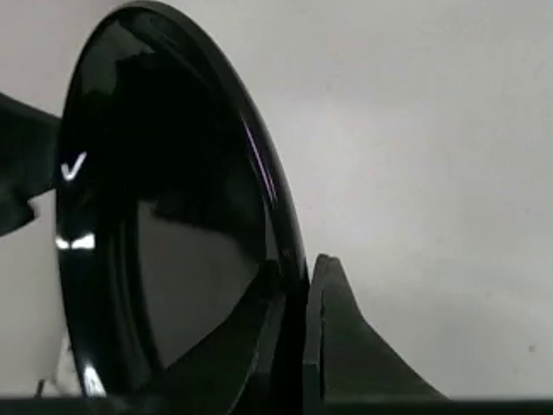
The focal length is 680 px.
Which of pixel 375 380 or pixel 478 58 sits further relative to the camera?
pixel 478 58

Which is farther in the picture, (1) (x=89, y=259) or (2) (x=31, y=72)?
(2) (x=31, y=72)

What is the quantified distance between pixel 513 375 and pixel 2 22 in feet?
2.407

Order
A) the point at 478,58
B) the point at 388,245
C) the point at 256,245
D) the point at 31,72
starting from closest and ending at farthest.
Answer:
the point at 256,245, the point at 478,58, the point at 388,245, the point at 31,72

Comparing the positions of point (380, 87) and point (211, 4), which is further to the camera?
point (211, 4)

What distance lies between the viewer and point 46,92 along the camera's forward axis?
84.7cm

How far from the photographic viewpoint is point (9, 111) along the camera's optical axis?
0.841ft

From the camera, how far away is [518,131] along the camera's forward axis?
1.046 feet

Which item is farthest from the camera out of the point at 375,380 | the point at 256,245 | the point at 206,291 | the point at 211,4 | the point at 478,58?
the point at 211,4

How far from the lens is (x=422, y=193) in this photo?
368 mm

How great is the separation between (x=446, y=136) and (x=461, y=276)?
0.077 m

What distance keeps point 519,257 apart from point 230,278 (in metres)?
0.176

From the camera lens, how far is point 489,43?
0.344 m

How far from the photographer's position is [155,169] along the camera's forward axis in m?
0.209

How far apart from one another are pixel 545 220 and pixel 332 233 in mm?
158

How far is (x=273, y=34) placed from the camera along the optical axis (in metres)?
0.537

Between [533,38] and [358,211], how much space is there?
147mm

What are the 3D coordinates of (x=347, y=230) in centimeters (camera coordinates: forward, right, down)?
(41.8, 4.5, 1.4)

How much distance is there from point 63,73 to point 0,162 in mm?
630

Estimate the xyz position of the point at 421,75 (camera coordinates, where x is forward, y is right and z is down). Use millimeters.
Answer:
(385, 84, -77)

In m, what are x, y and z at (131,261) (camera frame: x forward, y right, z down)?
(0.232, -0.048, 0.018)

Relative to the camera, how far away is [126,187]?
0.224 m

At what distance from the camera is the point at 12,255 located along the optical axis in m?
0.848
